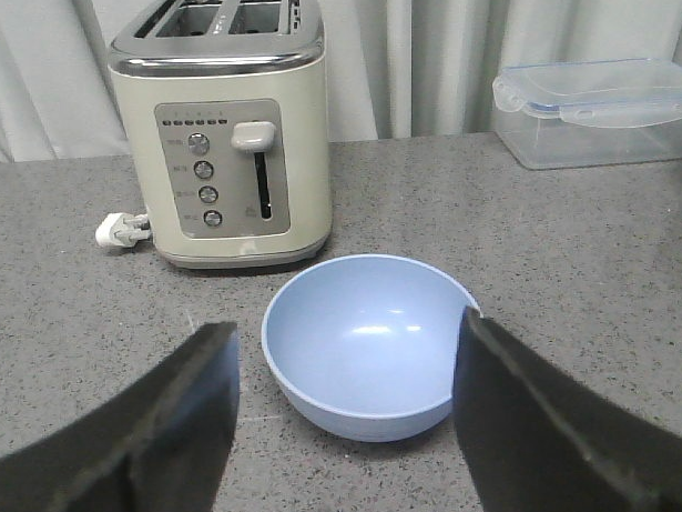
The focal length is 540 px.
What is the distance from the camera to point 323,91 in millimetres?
386

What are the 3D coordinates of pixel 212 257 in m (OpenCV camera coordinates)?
(-0.102, 0.001, 0.433)

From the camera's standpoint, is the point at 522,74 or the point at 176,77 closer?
the point at 176,77

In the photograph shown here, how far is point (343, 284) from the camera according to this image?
0.383m

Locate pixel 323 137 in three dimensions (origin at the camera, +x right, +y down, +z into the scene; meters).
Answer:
(-0.013, -0.089, 0.404)

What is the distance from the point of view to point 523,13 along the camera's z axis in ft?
1.965

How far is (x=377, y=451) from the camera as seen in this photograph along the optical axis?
1.062 feet

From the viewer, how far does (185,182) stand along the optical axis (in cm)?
39.2

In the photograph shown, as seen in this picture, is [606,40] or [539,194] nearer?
[539,194]

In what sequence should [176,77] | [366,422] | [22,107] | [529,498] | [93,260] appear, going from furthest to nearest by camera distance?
[22,107] → [93,260] → [176,77] → [366,422] → [529,498]

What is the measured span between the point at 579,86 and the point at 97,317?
0.512m

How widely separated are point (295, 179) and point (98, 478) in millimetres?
347

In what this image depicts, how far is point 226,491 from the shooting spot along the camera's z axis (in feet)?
1.007

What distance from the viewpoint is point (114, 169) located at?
61.4 centimetres

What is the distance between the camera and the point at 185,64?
344 mm

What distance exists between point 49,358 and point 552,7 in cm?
60.4

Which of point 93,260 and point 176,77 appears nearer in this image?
point 176,77

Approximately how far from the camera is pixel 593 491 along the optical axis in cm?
6.8

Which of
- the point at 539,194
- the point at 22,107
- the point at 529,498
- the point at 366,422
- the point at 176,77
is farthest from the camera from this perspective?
the point at 22,107

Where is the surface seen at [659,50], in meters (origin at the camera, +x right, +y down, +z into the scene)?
(0.371, -0.239, 0.626)

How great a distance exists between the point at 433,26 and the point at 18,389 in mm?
532

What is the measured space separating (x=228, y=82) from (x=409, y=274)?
6.93 inches

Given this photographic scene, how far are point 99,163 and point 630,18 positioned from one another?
0.630 metres
